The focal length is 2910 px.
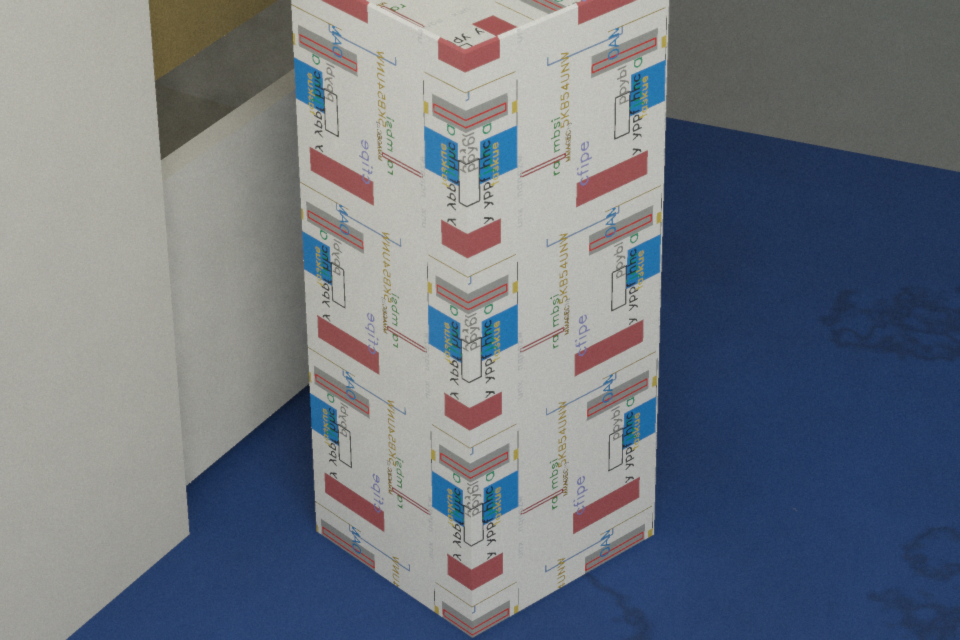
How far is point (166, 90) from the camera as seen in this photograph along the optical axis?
3.569 feet

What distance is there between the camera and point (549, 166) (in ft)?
2.500

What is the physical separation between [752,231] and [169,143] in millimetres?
214

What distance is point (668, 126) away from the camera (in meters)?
1.079

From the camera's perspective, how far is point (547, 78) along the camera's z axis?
2.453ft

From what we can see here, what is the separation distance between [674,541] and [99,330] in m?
0.185

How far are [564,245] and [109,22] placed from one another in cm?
13.4

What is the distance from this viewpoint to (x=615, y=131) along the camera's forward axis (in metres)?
0.775

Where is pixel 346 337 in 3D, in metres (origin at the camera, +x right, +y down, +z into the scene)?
(-0.037, 0.005, 0.812)

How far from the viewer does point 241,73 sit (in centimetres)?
106.6

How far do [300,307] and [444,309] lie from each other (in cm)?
14.2

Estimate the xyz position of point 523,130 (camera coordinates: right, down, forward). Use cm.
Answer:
(1.1, -4.9, 74.9)

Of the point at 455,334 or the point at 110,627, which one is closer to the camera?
the point at 455,334

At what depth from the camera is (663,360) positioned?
37.14 inches

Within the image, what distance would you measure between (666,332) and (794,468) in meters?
0.086

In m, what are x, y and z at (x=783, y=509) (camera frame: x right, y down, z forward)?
(0.091, 0.057, 0.873)

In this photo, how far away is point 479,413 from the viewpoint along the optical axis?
2.569 ft

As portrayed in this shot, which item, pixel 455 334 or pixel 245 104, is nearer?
pixel 455 334

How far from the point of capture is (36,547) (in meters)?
0.797

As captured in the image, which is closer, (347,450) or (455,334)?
(455,334)

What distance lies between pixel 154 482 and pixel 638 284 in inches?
6.02
